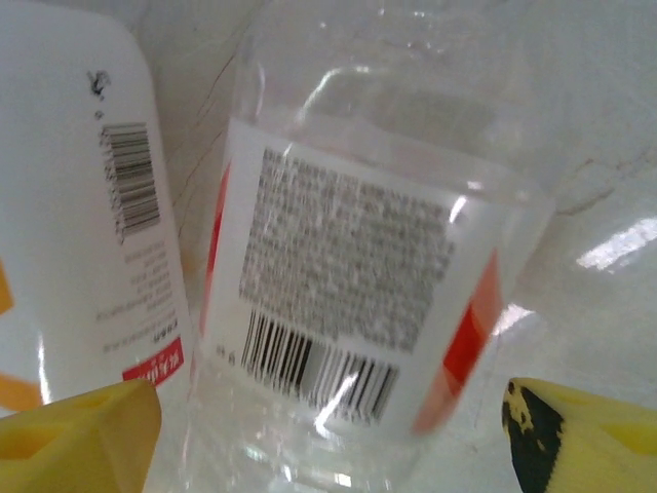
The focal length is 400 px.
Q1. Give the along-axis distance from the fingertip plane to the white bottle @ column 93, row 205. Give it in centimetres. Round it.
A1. 2 centimetres.

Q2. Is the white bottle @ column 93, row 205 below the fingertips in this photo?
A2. No.

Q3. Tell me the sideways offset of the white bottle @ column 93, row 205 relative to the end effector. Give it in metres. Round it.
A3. Left by 0.06 metres.

